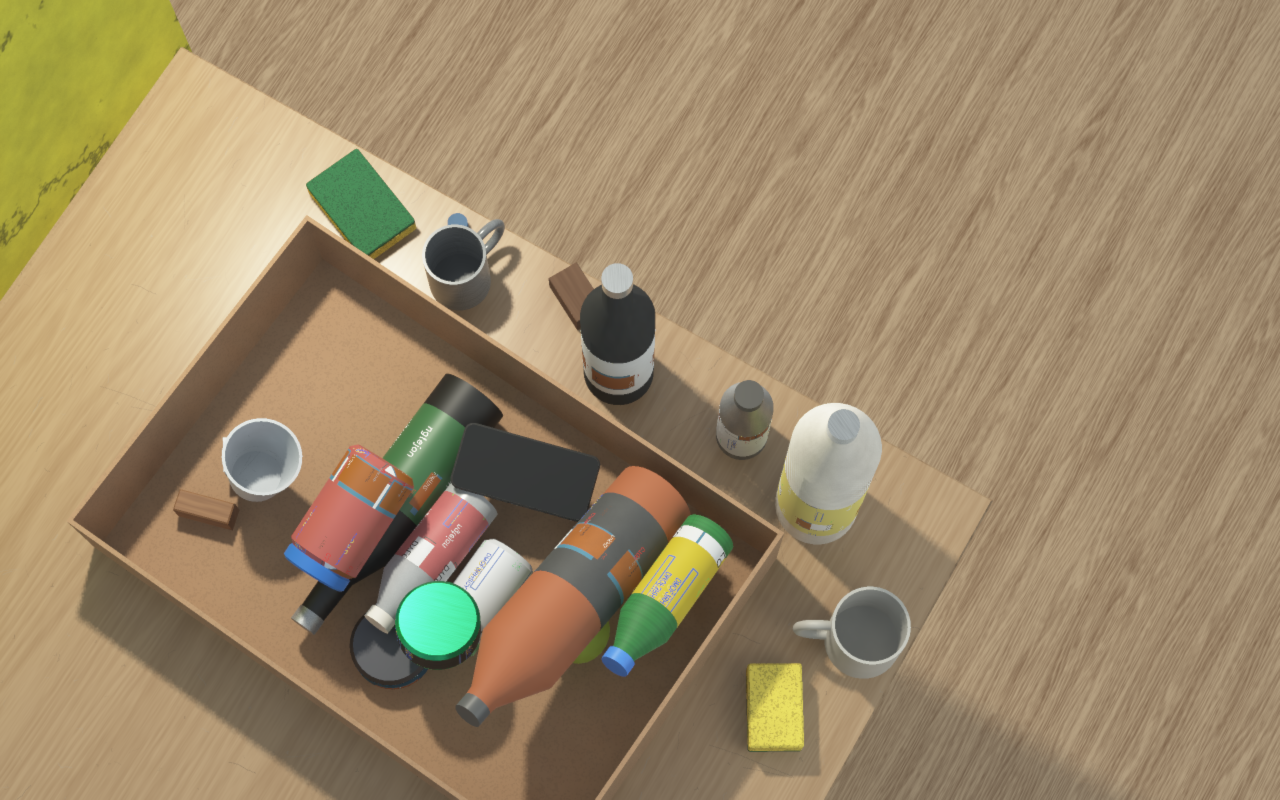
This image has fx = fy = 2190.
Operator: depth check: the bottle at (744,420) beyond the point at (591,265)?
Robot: Nope.
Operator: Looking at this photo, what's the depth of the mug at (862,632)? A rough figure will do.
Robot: Roughly 8 feet.
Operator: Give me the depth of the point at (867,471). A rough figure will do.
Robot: Roughly 7 feet.
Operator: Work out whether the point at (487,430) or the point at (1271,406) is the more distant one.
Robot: The point at (1271,406).
